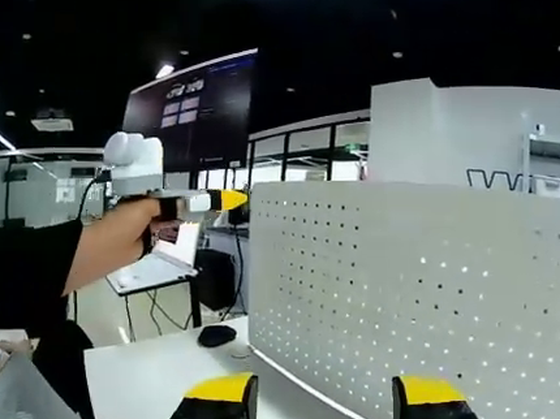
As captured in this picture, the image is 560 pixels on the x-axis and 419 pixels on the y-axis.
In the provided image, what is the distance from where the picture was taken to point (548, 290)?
0.531 ft

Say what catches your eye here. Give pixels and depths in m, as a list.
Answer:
- perforated plate [474, 306]: 0.226 m

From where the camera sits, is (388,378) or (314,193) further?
(314,193)

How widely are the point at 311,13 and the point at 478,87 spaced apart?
1863 mm

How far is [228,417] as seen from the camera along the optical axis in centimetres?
6.9

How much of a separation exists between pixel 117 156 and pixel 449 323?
1.373ft

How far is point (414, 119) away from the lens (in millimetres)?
2656

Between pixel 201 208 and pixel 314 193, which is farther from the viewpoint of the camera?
pixel 314 193

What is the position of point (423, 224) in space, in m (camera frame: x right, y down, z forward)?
(0.164, 0.014, 0.285)

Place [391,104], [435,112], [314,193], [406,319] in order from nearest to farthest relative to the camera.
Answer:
[406,319], [314,193], [435,112], [391,104]

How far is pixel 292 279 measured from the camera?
46.3cm

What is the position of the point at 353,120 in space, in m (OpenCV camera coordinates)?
(1.087, -1.404, 3.996)

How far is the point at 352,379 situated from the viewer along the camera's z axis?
13.73 inches

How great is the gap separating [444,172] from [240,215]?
2.25 m

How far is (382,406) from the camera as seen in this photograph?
30.1 cm

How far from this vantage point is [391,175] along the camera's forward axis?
2805mm

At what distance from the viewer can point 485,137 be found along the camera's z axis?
2136 mm

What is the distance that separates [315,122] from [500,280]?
4.59 m
